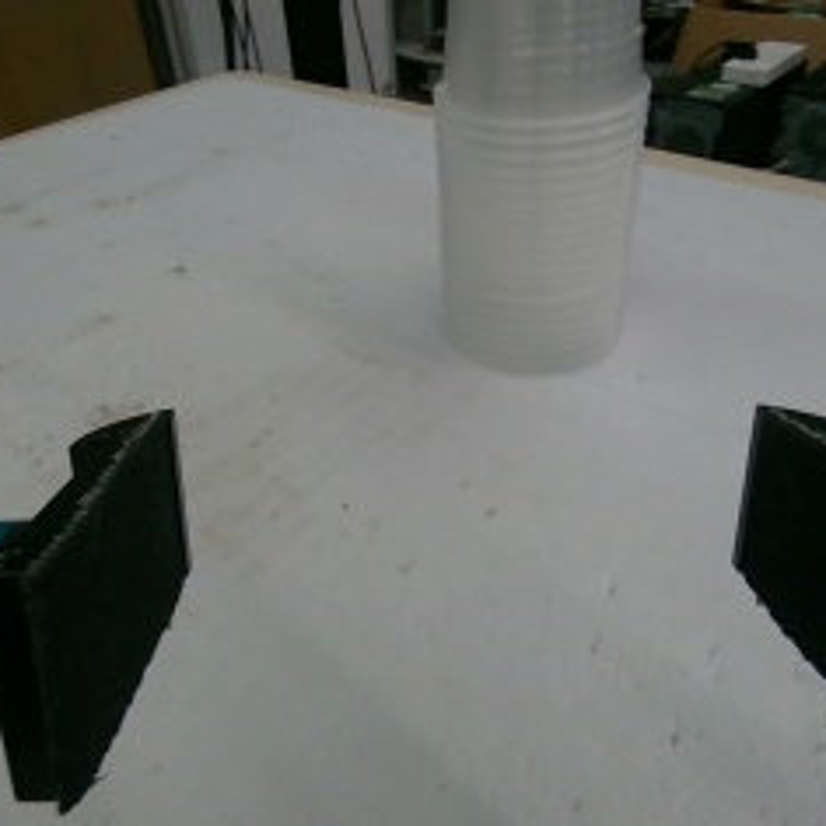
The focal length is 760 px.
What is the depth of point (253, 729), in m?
0.18
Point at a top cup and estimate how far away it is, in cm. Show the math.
Location: (544, 54)
Opposite edges: (446, 59), (638, 59)
Size in the image = 638 - 446 = 192 px
Real size ≈ 5.8 cm
Distance from the camera = focal length · real size / size in the image = 760 · 5.8 / 192 = 23.0 cm
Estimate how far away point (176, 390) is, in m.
0.29
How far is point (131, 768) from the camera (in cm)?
17.3
